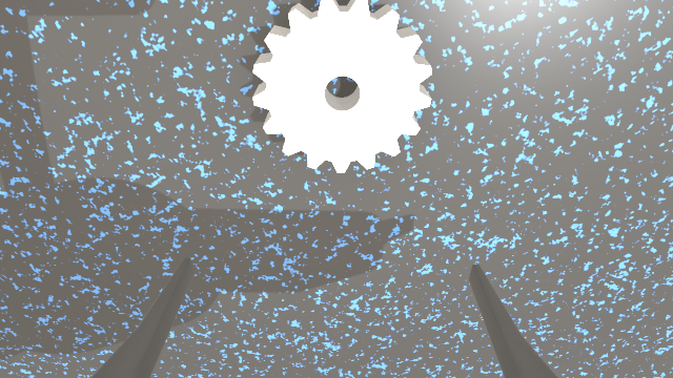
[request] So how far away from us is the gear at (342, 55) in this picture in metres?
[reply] Approx. 0.131 meters
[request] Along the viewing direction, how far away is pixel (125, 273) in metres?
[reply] Approx. 0.193 meters
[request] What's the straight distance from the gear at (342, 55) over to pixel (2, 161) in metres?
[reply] Approx. 0.138 meters
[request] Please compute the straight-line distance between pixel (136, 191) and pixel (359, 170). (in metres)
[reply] Approx. 0.090 meters
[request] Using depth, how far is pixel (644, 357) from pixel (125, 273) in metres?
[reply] Approx. 0.267 meters
